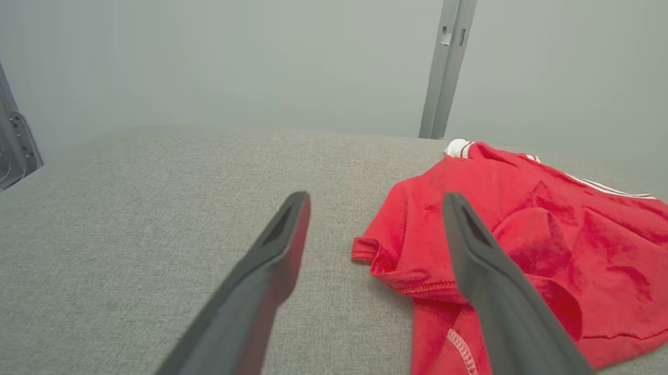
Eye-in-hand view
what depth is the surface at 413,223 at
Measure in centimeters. 26.9 cm
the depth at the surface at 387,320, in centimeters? 22.6 cm
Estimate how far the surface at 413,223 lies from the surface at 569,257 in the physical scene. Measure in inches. 5.1 in
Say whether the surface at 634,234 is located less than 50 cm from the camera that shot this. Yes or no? yes
